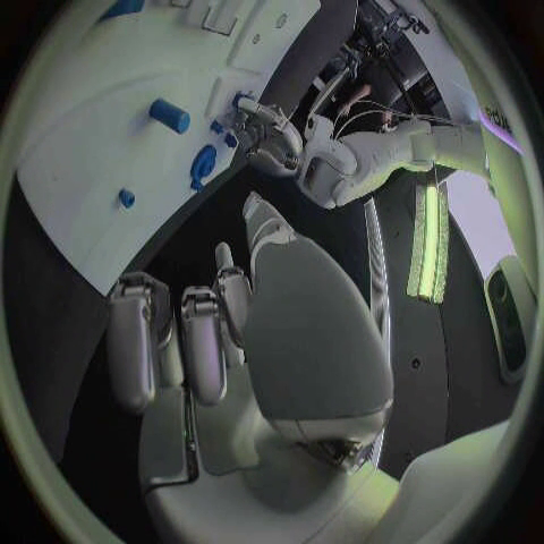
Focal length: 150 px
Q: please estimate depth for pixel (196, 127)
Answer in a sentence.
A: That's 0.164 m.
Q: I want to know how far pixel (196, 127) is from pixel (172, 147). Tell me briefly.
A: Roughly 0.044 m.
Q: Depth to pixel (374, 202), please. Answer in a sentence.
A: It's roughly 2.213 m from the lens.
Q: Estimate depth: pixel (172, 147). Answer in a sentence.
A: Pixel (172, 147) sits about 0.150 m away.
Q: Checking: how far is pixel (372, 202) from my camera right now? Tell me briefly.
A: Close to 2.264 m.
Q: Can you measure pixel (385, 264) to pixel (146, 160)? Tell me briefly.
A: Roughly 2.130 m.
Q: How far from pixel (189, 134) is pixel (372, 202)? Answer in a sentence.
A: The distance is about 3.023 m.
